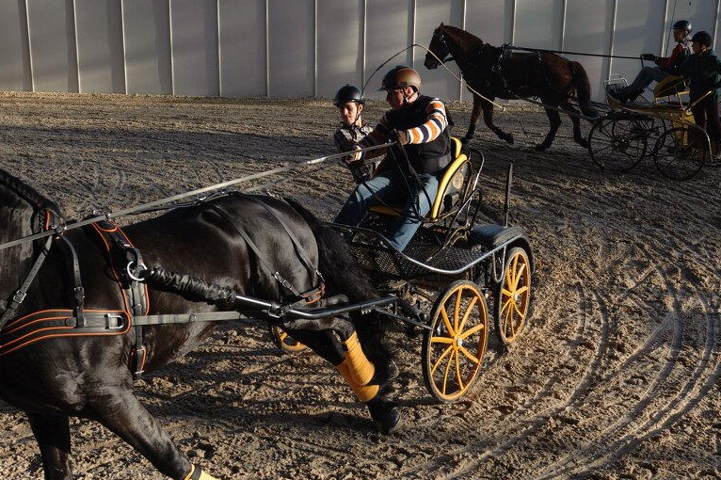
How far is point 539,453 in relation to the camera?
4304 mm

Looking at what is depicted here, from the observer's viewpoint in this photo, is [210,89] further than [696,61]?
Yes

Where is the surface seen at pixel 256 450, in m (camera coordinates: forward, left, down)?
(4.32, 0.56, 1.12)

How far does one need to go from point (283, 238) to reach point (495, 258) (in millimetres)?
2038

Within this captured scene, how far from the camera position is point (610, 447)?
4.36 metres

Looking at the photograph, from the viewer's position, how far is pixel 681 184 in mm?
10595

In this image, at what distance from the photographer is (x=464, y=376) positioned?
5089 millimetres

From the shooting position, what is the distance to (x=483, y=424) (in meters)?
4.62

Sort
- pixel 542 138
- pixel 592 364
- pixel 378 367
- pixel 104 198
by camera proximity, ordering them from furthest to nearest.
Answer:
pixel 542 138
pixel 104 198
pixel 592 364
pixel 378 367

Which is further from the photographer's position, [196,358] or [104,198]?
[104,198]

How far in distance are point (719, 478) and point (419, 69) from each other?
48.4ft

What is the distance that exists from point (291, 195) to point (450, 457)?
5.74 meters

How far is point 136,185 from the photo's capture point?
976 centimetres

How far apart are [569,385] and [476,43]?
877 cm

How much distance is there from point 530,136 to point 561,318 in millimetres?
8305

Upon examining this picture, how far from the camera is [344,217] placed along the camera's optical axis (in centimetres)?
553

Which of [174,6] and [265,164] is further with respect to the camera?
[174,6]

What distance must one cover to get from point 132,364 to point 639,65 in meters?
16.5

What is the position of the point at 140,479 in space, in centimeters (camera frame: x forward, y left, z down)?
(400, 109, 119)

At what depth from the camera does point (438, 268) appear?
501cm

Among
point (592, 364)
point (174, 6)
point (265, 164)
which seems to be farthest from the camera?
point (174, 6)

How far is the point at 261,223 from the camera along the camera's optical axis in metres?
3.92

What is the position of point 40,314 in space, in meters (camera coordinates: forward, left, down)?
(2.95, 1.17, 0.27)
